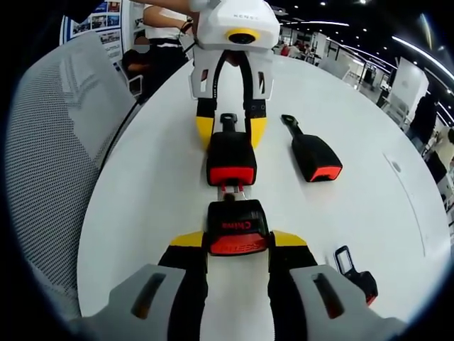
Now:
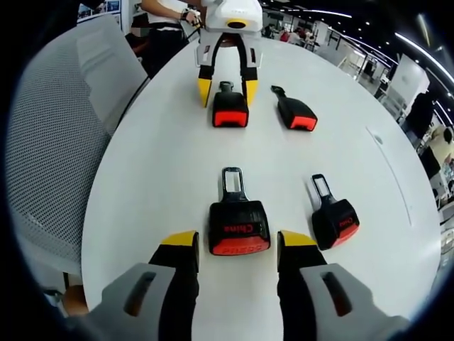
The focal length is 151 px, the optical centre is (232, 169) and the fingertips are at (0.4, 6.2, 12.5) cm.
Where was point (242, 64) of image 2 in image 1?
[246, 94]
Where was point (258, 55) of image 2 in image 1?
[268, 83]
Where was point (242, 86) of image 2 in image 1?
[246, 123]
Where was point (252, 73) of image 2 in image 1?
[260, 108]
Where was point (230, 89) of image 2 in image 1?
[233, 126]
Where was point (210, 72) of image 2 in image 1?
[212, 107]
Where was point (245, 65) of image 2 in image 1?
[250, 96]
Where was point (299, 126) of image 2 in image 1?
[321, 176]
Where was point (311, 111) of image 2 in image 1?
[334, 154]
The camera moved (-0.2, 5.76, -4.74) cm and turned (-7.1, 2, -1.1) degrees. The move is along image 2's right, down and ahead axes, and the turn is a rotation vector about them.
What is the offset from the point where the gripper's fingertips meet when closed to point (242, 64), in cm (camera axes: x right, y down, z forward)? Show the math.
In image 1: (246, 94)
Lens distortion: too large to triangulate
Estimated depth ≈ 20.4 cm
Right of the camera ≈ 1.7 cm
Down from the camera ≈ -17.2 cm
Offset = (right, down, depth) - fingertips = (1.7, -17.2, 20.4) - (0.4, 6.2, 12.5) = (1.3, -23.4, 7.9) cm
Between the fingers? no
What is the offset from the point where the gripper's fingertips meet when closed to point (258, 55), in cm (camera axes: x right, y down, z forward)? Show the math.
In image 1: (268, 83)
Lens distortion: too large to triangulate
Estimated depth ≈ 19.2 cm
Right of the camera ≈ 4.3 cm
Down from the camera ≈ -18.5 cm
Offset = (right, down, depth) - fingertips = (4.3, -18.5, 19.2) - (0.4, 6.2, 12.5) = (3.9, -24.7, 6.7) cm
Between the fingers? no
